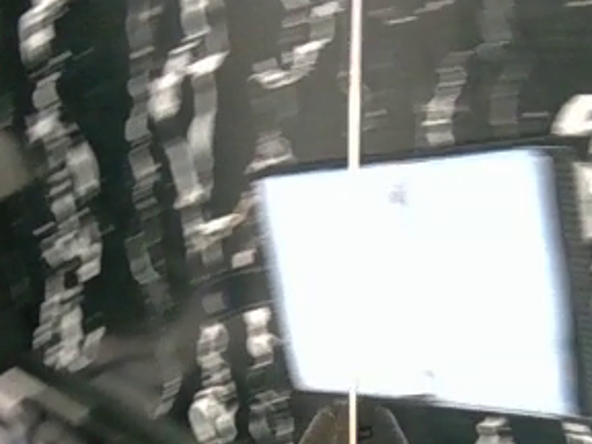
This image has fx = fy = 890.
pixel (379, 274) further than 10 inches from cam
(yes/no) Yes.
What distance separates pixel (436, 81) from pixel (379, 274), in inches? Estimated: 3.2 inches.
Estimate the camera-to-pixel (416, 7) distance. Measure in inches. That's 12.8 inches.
